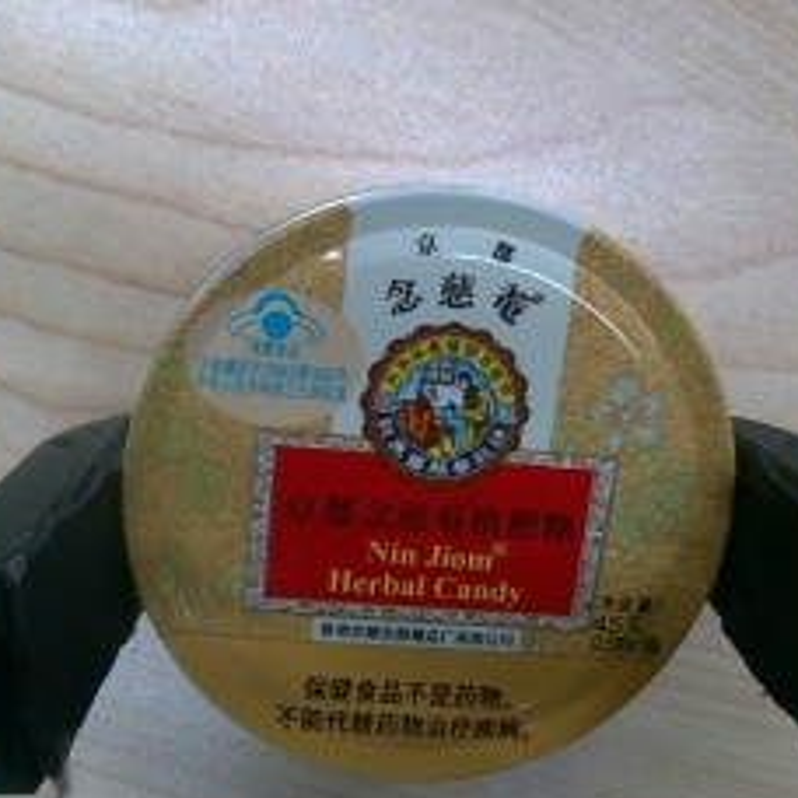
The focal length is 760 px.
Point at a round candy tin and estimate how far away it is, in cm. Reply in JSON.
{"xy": [432, 449], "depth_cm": 7.3}
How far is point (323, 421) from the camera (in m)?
0.072
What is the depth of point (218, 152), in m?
0.098
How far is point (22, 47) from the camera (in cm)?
9.4
